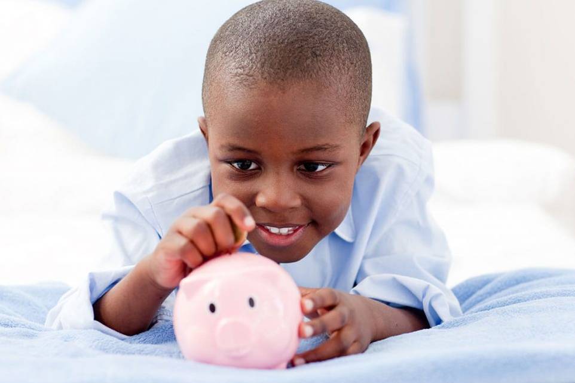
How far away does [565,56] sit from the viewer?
9.50ft

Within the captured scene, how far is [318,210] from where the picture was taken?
1056 millimetres

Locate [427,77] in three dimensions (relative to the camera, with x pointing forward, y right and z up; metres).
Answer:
(3.23, 0.58, 0.48)

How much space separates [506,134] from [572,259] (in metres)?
1.80

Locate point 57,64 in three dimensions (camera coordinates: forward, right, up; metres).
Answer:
(2.26, -0.68, 0.37)

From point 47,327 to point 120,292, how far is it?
14cm

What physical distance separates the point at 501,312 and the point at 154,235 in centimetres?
53

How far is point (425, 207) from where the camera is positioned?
1.33m

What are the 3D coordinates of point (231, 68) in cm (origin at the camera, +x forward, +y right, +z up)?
(103, -8, 16)

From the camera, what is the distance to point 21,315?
3.74 ft

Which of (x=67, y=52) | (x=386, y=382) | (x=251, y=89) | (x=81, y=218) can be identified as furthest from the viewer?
(x=67, y=52)

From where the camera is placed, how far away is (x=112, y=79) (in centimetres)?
226

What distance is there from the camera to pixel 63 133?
2.25 m

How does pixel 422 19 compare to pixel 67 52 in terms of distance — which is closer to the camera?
pixel 67 52

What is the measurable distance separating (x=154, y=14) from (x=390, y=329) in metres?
1.57

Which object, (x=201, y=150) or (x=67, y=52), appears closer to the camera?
(x=201, y=150)

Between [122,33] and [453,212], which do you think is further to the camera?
[122,33]

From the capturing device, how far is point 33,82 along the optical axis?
88.4 inches

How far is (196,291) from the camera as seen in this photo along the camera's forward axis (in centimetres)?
79

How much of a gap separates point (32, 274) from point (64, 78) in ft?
3.02

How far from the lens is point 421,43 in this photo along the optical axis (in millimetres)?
3004

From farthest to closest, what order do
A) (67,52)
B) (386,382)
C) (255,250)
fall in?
(67,52), (255,250), (386,382)

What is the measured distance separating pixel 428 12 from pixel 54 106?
163cm
